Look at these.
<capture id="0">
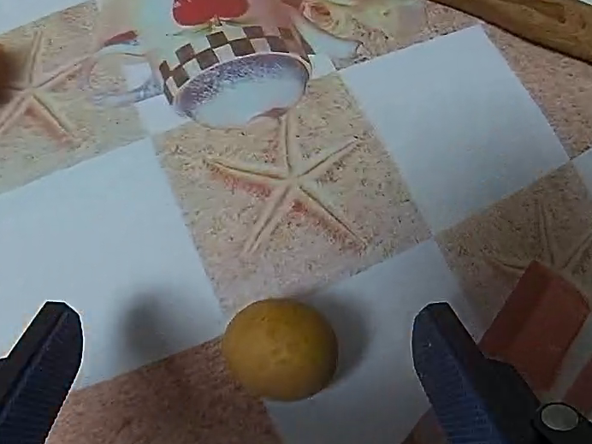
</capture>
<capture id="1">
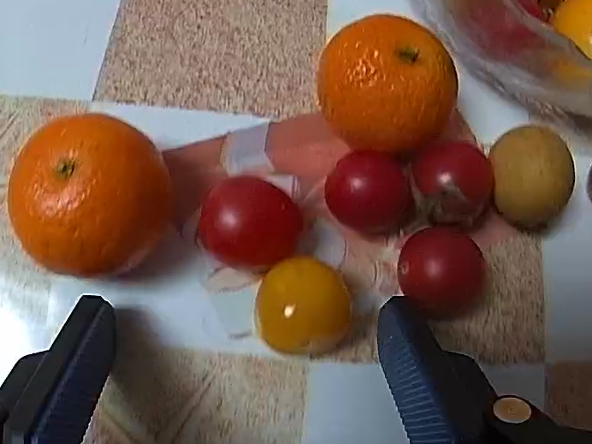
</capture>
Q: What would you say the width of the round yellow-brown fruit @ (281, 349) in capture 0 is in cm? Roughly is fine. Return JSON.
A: {"answer_cm": 3}
